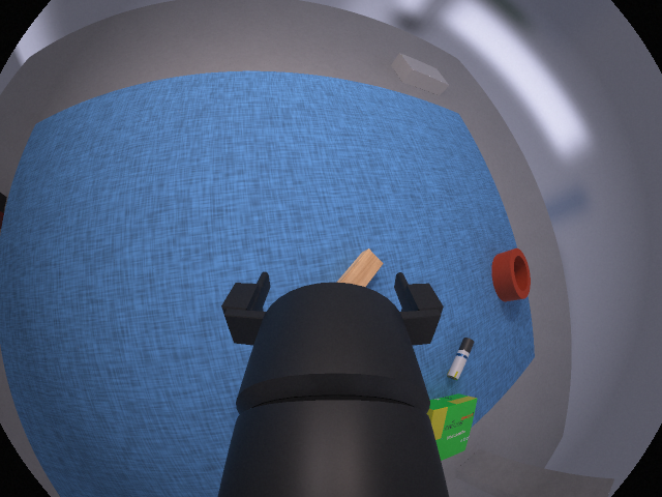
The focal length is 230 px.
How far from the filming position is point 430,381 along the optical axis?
11.40 inches

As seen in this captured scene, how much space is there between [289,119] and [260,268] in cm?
23.7

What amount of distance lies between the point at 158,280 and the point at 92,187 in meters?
0.182

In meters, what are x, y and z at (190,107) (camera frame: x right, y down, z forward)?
(-0.220, -0.222, 0.272)

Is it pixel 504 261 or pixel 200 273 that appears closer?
pixel 200 273

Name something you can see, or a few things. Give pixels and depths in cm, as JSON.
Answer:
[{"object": "box", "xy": [452, 422], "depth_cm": 23.6}, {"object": "block", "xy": [362, 269], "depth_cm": 27.5}, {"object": "battery", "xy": [460, 358], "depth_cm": 29.9}]

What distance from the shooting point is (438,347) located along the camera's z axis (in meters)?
0.309

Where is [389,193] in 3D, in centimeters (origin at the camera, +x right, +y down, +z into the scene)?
(9.1, -8.7, 35.0)

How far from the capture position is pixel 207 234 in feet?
0.795

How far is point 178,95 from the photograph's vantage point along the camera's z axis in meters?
0.269

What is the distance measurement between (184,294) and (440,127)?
60.9 cm

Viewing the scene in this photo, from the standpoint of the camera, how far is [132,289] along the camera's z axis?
0.636 feet

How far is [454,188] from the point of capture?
42.0cm

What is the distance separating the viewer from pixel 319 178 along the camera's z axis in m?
0.313

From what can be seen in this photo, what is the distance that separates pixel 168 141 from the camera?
24.8cm

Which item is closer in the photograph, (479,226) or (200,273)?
(200,273)

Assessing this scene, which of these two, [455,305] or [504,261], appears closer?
[455,305]

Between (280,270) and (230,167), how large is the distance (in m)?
0.151
